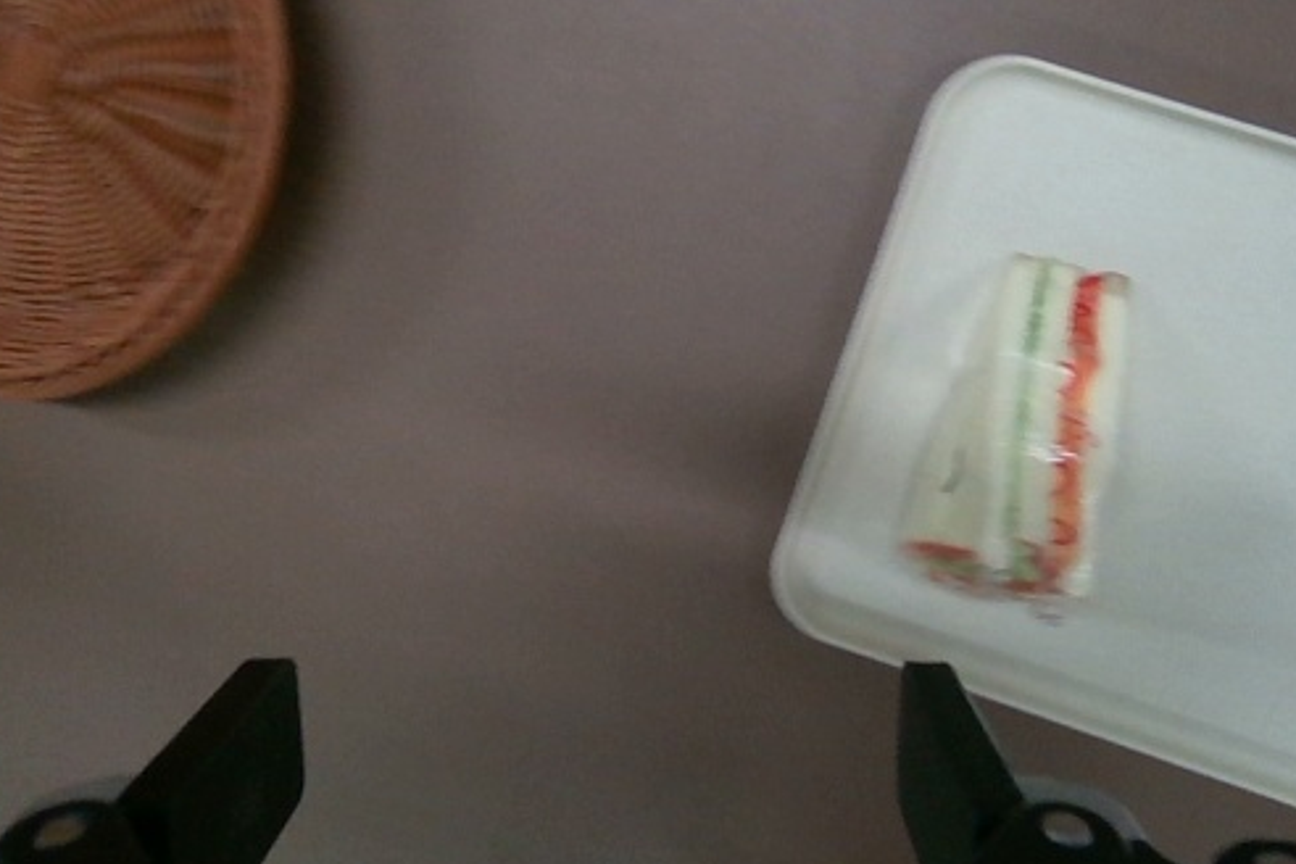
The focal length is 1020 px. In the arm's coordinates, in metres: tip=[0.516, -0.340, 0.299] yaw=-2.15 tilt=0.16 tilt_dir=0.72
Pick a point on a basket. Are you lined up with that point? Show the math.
Basket: pixel (64, 69)
Going straight down, the gripper lands at: (756, 382)
Offset right in the picture ≈ -0.316 m
Offset up in the picture ≈ 0.143 m
Picture right, in the arm's axes = (cos(yaw), sin(yaw)) = (cos(-2.15), sin(-2.15)) = (-0.547, -0.837)
Picture up, in the arm's axes = (-sin(yaw), cos(yaw)) = (0.837, -0.547)
Move = offset right · picture right + offset up · picture up = -0.316 · (-0.547, -0.837) + 0.143 · (0.837, -0.547) = (0.293, 0.186) m
Goal = tip + move = (0.516, -0.340) + (0.293, 0.186) = (0.809, -0.154) m
Distance to move = √(0.293² + 0.186²) = 0.347 m
Lined up (within 0.02 m)? 0.347 ≥ 0.02, so no
